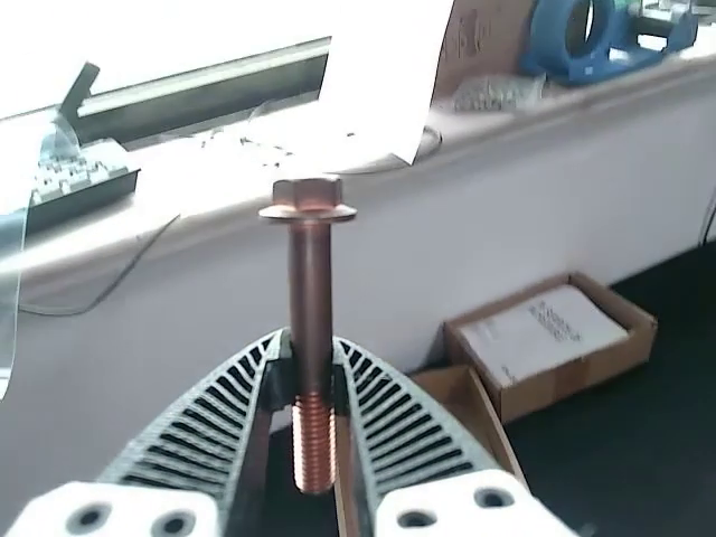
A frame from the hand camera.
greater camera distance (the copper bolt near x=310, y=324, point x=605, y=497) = point x=605, y=497
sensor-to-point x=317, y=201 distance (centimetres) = 11.6
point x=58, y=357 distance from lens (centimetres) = 40.6
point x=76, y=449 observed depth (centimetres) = 45.6
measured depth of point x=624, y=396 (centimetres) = 52.4
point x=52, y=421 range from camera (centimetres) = 43.2
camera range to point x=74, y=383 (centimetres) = 42.3
